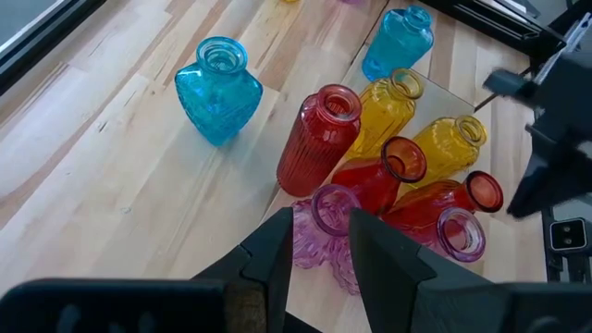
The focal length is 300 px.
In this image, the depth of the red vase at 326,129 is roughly 23.5 centimeters.
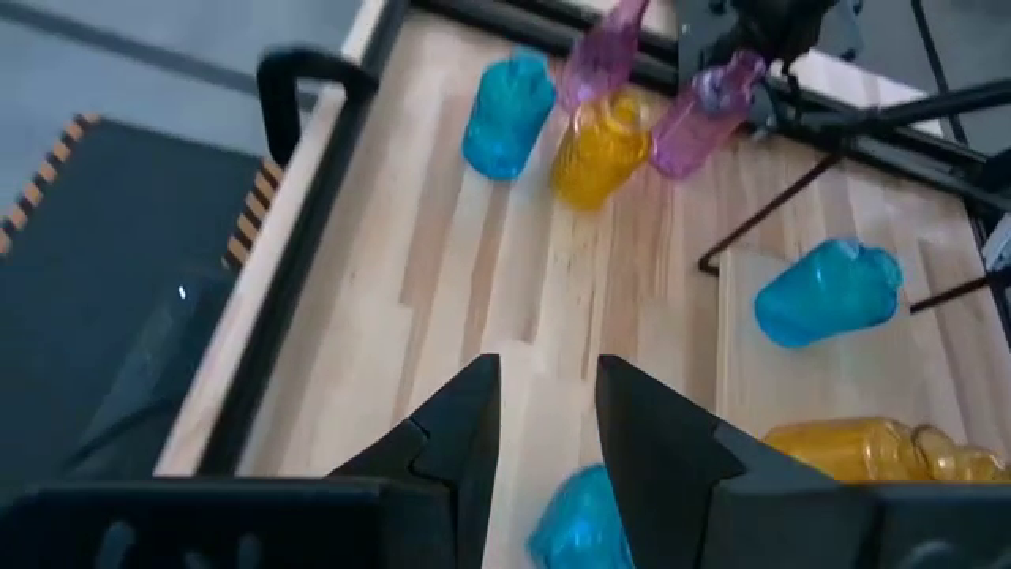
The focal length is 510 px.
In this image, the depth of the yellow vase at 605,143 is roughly 41.2 centimeters.
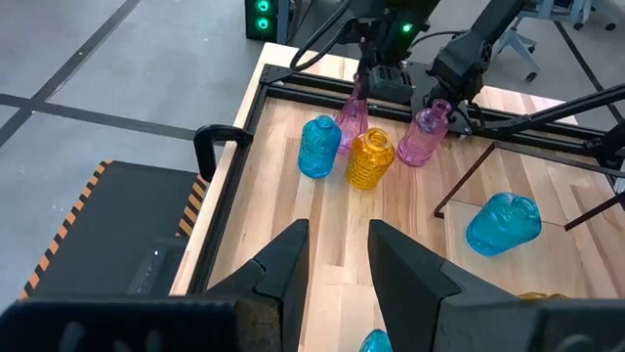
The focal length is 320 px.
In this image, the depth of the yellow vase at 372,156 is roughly 48.7 centimeters.
